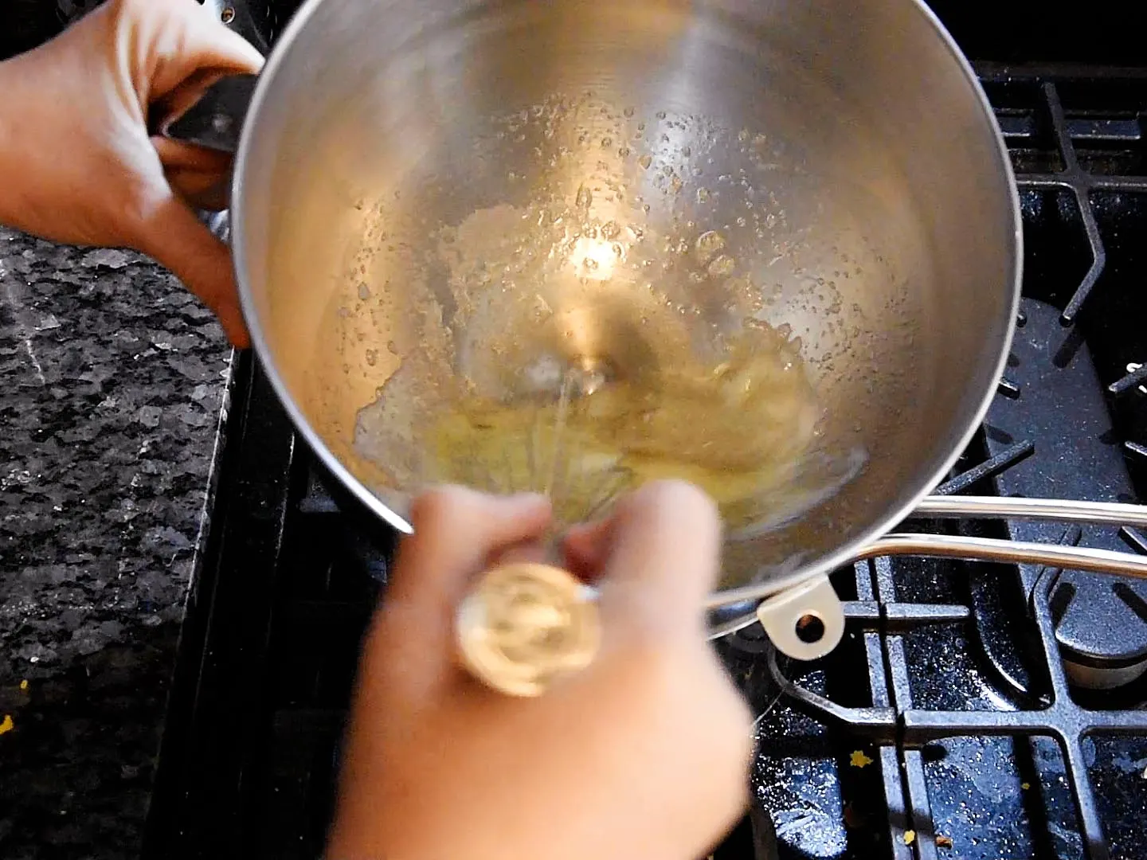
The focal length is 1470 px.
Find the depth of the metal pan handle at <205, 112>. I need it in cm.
45.6 centimetres
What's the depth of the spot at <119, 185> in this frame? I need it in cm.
46.4 centimetres
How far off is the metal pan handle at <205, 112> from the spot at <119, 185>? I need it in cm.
3.7 centimetres
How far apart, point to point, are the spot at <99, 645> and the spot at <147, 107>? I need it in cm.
17.7 centimetres
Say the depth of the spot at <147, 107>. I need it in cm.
48.7 centimetres
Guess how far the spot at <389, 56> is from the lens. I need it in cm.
49.6 centimetres
